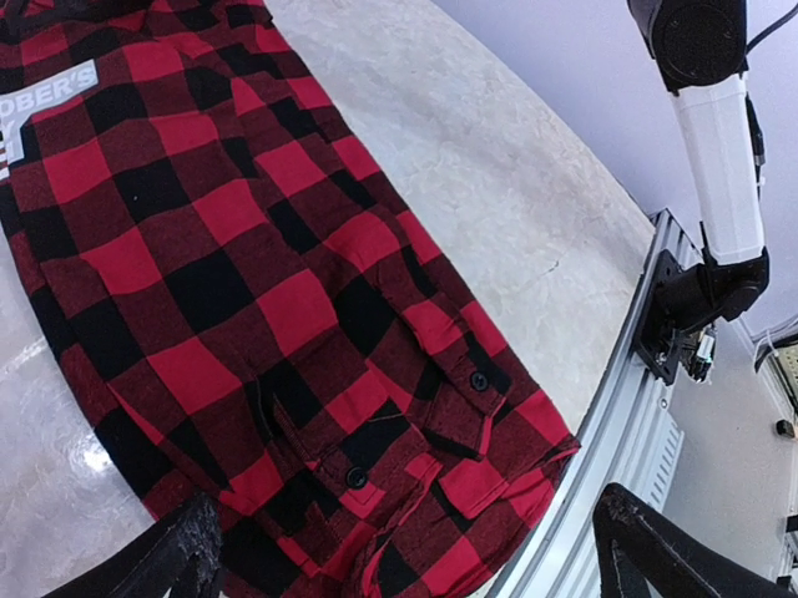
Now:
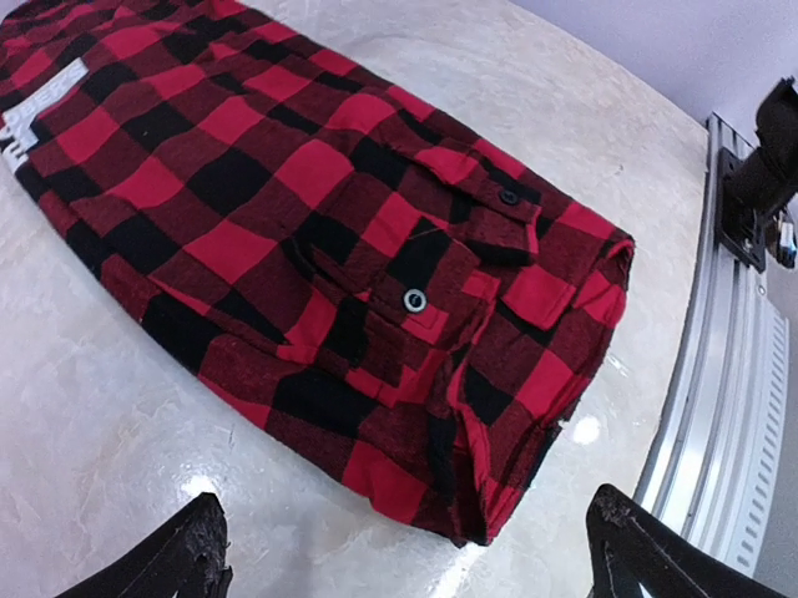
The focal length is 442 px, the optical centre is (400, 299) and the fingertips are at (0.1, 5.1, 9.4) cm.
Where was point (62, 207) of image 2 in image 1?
[33, 261]
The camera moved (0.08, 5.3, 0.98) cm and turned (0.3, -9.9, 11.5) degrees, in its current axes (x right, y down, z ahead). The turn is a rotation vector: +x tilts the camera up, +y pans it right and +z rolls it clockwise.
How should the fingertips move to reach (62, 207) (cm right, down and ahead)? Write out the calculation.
Same point in image 1: (33, 261)
Lens distortion: too large to triangulate
Depth by eye ≈ 20.9 cm
Right of the camera ≈ -20.5 cm
Down from the camera ≈ -5.6 cm
Offset = (right, down, depth) − fingertips = (-20.5, -5.6, 20.9) − (0.1, 5.1, 9.4) = (-20.6, -10.7, 11.5) cm
Is that point where the fingertips would close? no
